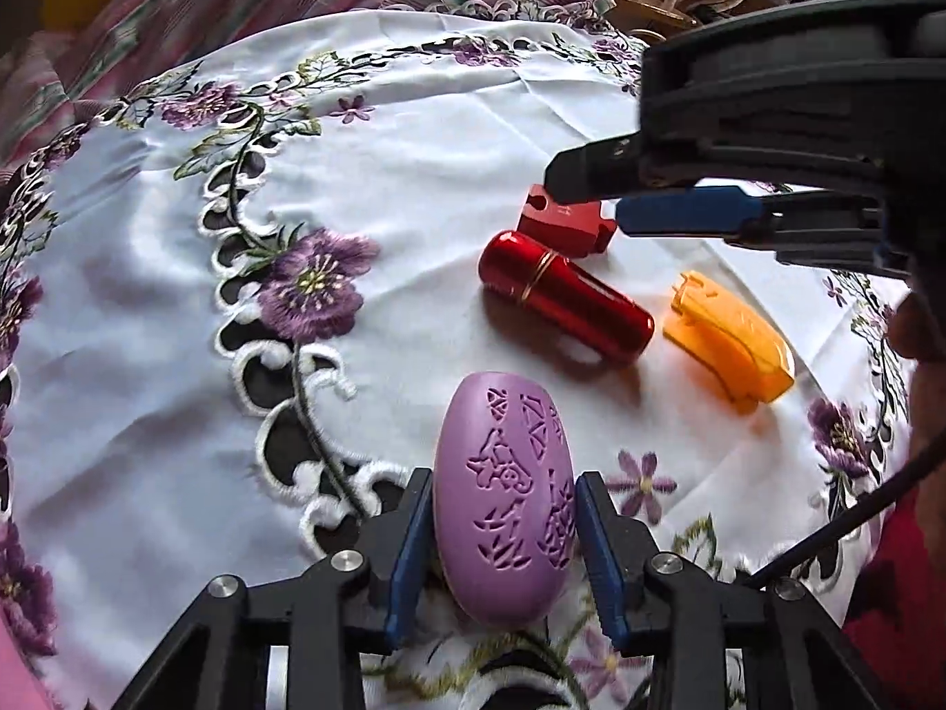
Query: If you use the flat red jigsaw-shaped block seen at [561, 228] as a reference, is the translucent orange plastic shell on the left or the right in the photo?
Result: right
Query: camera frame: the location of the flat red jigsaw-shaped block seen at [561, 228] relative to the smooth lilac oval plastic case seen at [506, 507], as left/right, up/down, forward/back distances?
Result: 2.6 centimeters right; 9.9 centimeters up; 8.6 centimeters forward
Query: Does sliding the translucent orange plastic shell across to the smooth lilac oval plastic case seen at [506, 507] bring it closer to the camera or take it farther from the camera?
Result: closer
